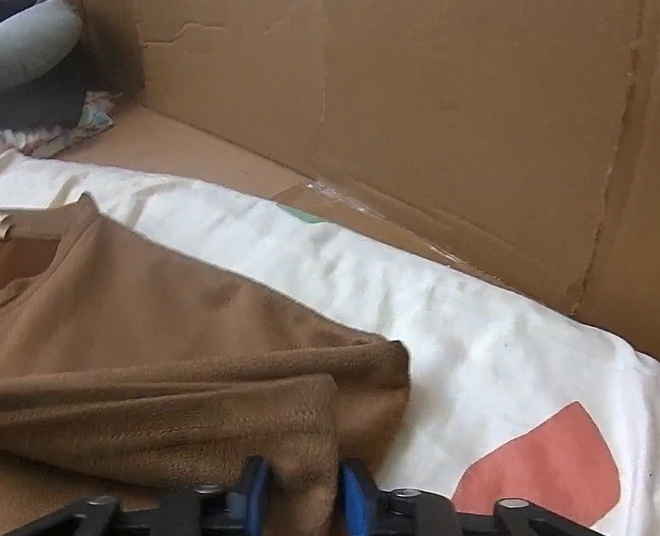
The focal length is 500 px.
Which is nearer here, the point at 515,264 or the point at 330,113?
the point at 515,264

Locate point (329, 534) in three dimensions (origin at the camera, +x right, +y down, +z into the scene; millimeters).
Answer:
(0, 81, 135)

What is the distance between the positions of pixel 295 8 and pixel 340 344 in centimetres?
24.9

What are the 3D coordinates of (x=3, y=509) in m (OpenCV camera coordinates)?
(-0.119, 0.083, 0.134)

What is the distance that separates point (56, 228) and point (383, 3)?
0.245 m

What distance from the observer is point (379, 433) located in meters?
0.179

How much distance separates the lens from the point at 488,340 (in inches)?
8.87

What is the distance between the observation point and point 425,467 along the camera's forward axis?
0.175 m

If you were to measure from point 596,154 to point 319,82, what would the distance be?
19.9cm

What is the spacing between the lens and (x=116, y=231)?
0.271 meters

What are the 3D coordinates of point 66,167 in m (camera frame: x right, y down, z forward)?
(-0.223, -0.095, 0.375)

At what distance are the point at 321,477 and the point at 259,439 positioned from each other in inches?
0.90

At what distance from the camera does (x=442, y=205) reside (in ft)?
0.983

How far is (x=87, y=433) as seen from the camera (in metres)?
0.144

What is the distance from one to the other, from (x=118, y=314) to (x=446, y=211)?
19.8 cm

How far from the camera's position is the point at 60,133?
0.462m

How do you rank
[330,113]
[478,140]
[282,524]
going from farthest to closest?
[330,113], [478,140], [282,524]

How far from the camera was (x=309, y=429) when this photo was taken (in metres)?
0.144

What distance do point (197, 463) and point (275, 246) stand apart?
160 millimetres

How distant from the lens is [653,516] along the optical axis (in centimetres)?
14.2

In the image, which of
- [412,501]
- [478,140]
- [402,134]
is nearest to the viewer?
[412,501]

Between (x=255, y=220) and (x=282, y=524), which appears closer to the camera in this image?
(x=282, y=524)
